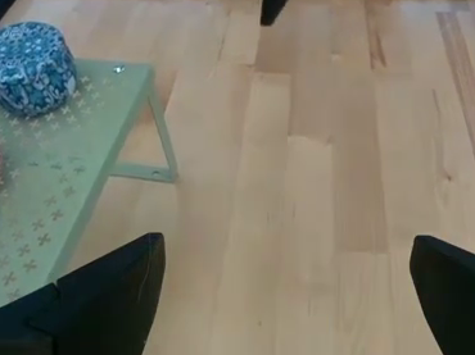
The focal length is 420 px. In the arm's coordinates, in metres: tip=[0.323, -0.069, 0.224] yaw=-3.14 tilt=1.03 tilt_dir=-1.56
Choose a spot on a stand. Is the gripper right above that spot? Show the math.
Stand: at (45, 176)
Going straight down, the gripper lands: below the image
Error right in the image ≈ -0.138 m
Error up in the image ≈ 0.108 m
Image right, in the arm's axes = (cos(yaw), sin(yaw)) = (cos(-3.14), sin(-3.14)) = (-1.000, -0.002)
Image up, in the arm's axes = (-sin(yaw), cos(yaw)) = (0.002, -1.000)
Move = error right × image right + error up × image up = -0.138 × (-1.000, -0.002) + 0.108 × (0.002, -1.000) = (0.138, -0.108) m
Goal = tip + move = (0.323, -0.069) + (0.138, -0.108) = (0.461, -0.177) m
Distance to move = √(0.138² + (-0.108)²) = 0.175 m
Lined up (within 0.02 m)? 0.175 ≥ 0.02, so no
